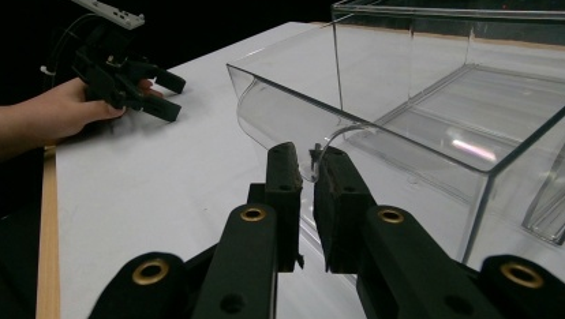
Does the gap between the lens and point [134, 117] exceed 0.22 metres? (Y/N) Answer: Y.
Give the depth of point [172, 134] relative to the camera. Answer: 0.350 metres.
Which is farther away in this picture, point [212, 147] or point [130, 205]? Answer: Point [212, 147].
